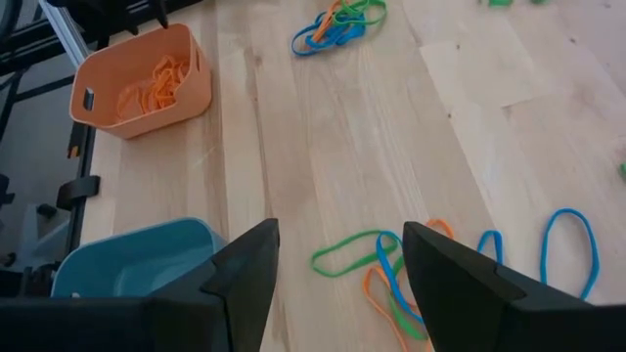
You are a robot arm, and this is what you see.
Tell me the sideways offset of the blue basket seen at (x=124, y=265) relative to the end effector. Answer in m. 0.200 m left.
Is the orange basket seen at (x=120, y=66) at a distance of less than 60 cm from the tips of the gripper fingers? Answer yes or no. Yes.
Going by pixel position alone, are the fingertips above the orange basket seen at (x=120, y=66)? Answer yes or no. No.
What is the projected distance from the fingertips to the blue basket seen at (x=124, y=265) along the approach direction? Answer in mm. 166 mm.
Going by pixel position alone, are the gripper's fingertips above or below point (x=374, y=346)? Above.
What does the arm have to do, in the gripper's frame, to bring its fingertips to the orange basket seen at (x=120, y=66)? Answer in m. 0.258 m left / 0.048 m up / 0.328 m forward.
